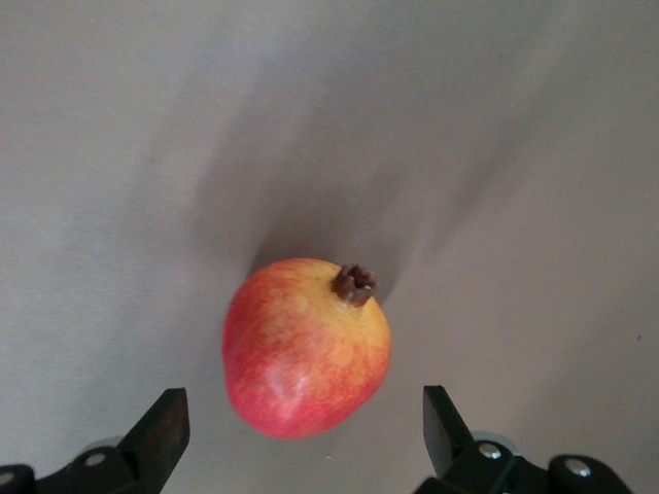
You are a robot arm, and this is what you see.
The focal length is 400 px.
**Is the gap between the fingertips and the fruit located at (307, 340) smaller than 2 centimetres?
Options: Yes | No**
No

